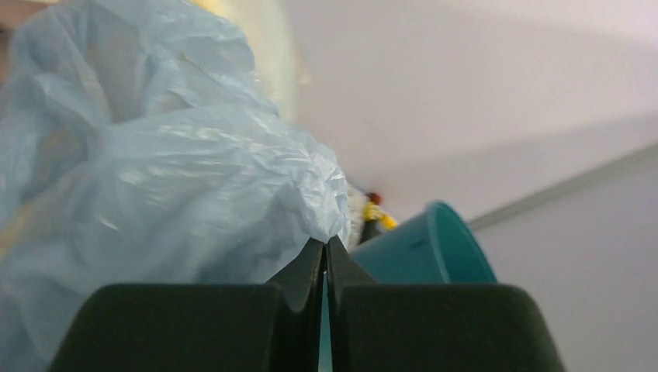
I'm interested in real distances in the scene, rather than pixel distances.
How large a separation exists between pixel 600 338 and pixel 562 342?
7.7cm

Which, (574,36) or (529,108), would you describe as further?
(529,108)

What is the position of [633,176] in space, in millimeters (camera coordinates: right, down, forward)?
(769, -34, 838)

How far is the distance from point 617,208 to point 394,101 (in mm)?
637

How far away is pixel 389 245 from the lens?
0.434 metres

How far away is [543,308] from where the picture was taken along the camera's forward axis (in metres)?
0.836

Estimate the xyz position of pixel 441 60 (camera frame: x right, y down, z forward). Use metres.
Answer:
(0.216, -0.252, 0.650)

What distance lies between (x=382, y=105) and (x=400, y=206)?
0.394 metres

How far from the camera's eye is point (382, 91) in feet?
2.313

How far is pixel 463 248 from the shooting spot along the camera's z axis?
55.8cm

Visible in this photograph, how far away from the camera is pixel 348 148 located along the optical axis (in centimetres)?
83.8

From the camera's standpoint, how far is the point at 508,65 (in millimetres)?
655

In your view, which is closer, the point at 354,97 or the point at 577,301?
the point at 354,97

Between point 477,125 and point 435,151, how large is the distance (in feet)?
0.381

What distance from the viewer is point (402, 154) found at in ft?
2.800

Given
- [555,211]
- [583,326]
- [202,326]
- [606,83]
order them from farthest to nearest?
[555,211] > [583,326] > [606,83] > [202,326]

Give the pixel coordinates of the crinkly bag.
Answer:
(155, 178)

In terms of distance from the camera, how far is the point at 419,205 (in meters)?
1.024
